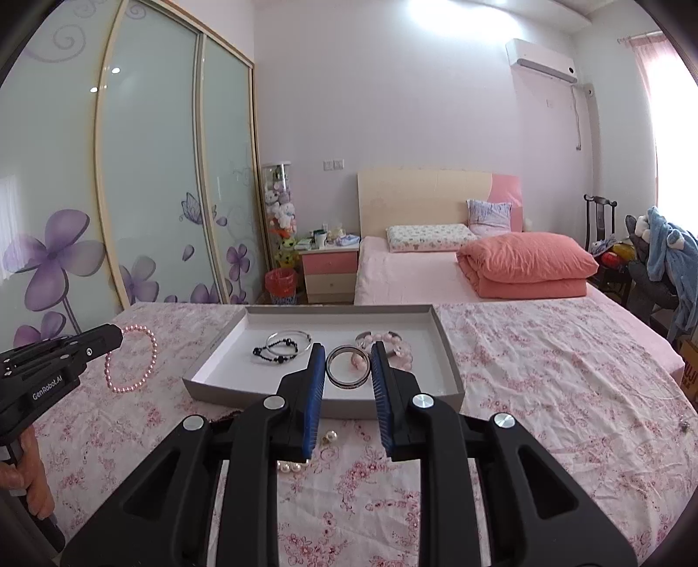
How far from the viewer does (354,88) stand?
1.875 meters

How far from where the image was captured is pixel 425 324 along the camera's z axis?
1.369 feet

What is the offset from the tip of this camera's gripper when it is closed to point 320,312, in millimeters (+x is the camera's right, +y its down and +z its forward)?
(-48, 12, 317)

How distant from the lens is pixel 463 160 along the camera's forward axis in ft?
6.621

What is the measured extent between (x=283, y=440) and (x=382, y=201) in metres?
2.224

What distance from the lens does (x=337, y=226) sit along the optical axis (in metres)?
2.308

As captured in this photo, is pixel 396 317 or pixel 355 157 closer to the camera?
pixel 396 317

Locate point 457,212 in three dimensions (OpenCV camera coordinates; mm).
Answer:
(926, -598, 2102)

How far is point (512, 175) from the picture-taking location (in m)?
1.999

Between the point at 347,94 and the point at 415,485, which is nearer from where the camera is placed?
the point at 415,485

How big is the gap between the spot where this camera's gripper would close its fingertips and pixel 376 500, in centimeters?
15.0

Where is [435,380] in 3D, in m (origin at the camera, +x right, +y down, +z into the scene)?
(0.106, 0.119, 0.301)

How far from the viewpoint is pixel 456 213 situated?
210.7 cm

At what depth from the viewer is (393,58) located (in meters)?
1.728

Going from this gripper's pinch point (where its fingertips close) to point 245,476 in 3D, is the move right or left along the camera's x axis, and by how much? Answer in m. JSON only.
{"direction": "left", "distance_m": 0.025}

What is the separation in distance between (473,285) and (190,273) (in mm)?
1554

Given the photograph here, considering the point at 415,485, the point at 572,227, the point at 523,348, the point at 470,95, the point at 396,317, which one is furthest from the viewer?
the point at 572,227

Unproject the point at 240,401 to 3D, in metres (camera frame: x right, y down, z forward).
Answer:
(-0.122, 0.132, 0.264)

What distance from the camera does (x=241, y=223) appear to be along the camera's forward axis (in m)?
1.938

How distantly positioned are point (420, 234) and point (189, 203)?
1564 mm

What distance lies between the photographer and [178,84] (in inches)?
39.63

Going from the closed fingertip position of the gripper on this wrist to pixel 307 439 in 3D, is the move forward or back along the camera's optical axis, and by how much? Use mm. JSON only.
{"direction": "back", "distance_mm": 63}

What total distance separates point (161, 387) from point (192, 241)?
1.321m

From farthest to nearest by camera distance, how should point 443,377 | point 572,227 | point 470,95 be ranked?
point 572,227
point 470,95
point 443,377

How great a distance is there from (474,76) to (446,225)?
1497mm

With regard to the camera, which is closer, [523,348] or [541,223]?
[523,348]

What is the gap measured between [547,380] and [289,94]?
8.440ft
